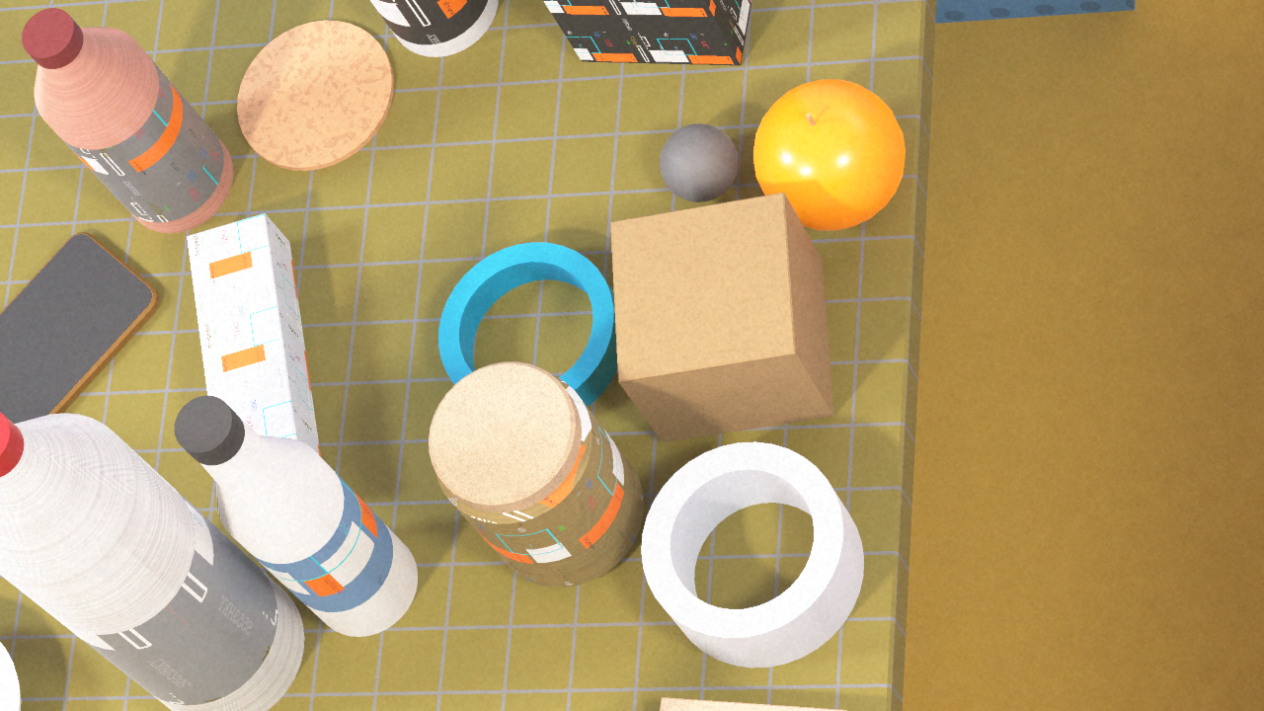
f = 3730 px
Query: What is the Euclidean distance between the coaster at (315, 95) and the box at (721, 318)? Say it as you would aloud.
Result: Thirty-four centimetres
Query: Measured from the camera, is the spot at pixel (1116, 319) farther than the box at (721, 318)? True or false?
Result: True
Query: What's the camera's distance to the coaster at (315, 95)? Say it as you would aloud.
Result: Two hundred thirteen centimetres
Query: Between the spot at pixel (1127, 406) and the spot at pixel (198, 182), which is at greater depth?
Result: The spot at pixel (1127, 406)
